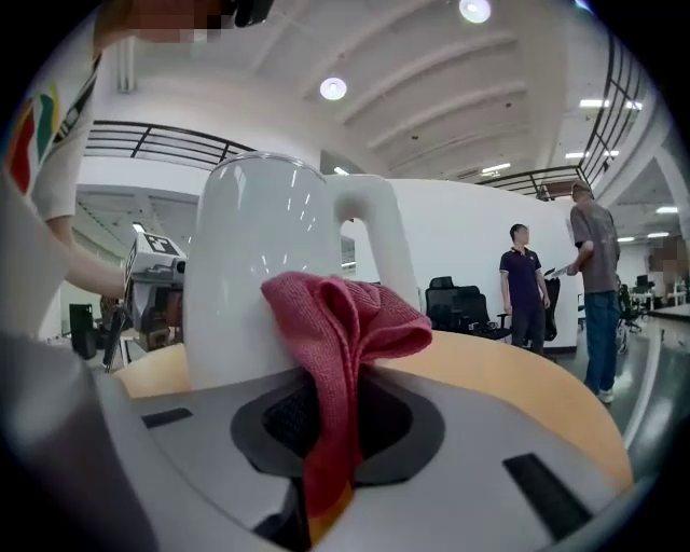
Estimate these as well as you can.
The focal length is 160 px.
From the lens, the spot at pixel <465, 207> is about 84.6 inches away.
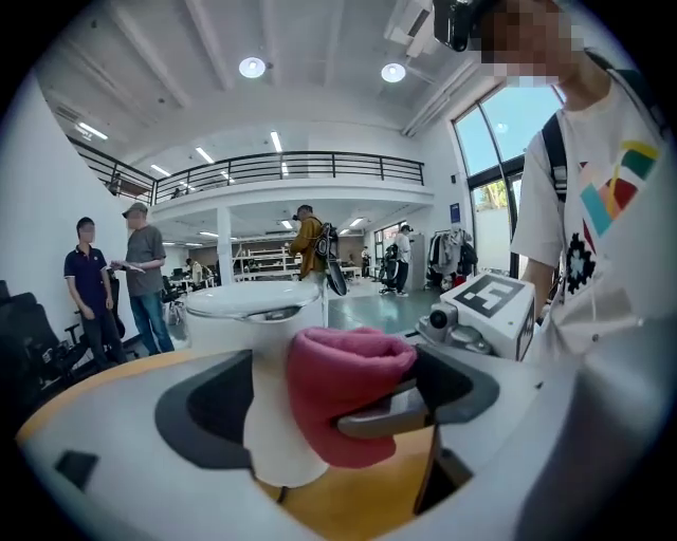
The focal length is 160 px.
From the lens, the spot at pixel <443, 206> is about 143.7 inches away.
